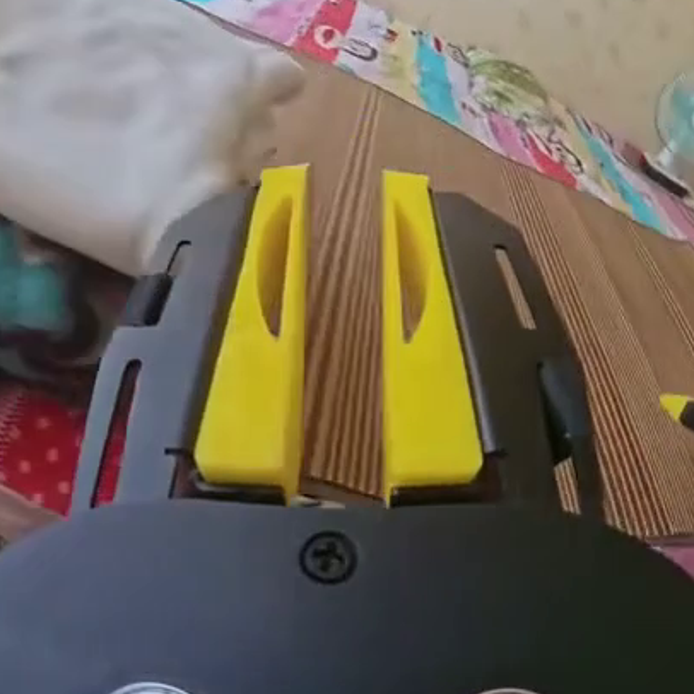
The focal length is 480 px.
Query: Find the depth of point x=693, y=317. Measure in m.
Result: Maybe 1.045 m.
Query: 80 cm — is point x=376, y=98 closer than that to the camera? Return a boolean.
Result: false
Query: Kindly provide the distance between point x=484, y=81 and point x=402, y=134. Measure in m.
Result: My estimate is 0.835 m.
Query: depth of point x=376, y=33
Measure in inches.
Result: Around 59.0 in.
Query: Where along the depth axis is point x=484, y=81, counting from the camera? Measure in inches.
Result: It's 61.6 in away.
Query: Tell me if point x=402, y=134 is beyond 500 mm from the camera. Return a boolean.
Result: true
